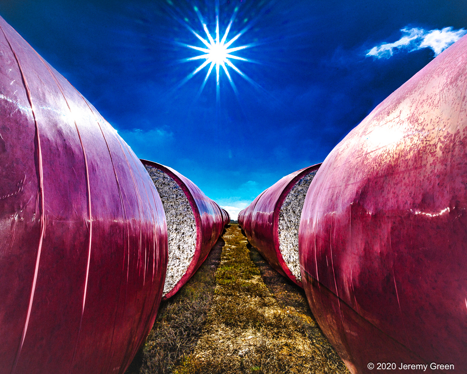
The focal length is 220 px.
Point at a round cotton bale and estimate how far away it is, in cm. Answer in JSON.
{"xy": [185, 224], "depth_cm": 380.2}
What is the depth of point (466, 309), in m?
1.314
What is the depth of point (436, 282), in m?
1.379
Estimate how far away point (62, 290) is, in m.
1.422
